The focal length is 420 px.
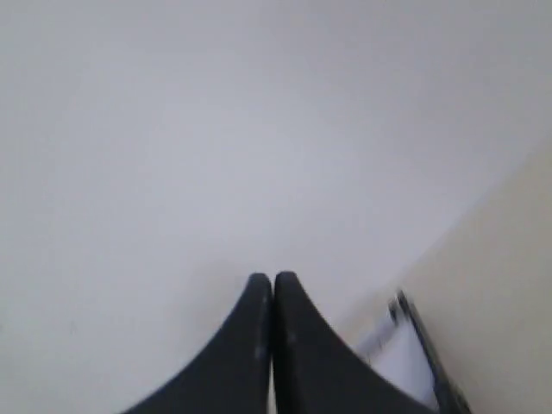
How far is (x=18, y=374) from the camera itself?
0.784 m

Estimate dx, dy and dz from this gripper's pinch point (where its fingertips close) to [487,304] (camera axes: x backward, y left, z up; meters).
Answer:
(-0.371, -0.244, -0.100)

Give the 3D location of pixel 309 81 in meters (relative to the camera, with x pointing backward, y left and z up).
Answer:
(-0.617, -0.050, 0.157)

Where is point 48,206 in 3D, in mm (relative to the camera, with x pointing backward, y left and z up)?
(-700, 369, -27)

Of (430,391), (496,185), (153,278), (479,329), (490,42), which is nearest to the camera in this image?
(430,391)

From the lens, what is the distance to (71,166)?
2.224 ft

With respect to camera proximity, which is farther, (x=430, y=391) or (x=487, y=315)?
(x=487, y=315)

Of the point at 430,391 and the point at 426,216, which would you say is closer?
the point at 430,391

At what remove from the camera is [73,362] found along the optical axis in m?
0.770

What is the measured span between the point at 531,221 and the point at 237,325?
1.797 feet

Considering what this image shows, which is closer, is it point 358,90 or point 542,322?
point 542,322

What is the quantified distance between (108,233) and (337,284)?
38.7 cm

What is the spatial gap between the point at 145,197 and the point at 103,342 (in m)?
0.284

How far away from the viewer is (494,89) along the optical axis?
606mm

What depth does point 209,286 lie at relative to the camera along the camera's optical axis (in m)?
0.717

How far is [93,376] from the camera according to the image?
2.535ft

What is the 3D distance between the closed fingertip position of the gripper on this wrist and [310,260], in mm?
581

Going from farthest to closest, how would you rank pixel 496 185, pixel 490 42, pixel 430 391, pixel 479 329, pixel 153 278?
pixel 153 278, pixel 496 185, pixel 490 42, pixel 479 329, pixel 430 391

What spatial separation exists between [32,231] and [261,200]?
0.389 metres

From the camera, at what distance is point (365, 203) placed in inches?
26.08

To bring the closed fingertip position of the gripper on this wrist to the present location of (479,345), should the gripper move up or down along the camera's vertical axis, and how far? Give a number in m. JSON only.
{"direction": "down", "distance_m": 0.135}

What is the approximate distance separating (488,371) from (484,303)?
9.0 centimetres

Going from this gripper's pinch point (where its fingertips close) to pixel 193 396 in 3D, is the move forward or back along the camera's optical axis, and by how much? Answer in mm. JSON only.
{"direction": "back", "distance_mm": 58}

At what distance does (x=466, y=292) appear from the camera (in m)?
0.534

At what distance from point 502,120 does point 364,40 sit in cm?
23.0

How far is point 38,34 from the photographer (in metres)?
0.623

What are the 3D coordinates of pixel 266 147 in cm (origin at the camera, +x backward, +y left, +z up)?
(-64.9, 1.3, 6.5)
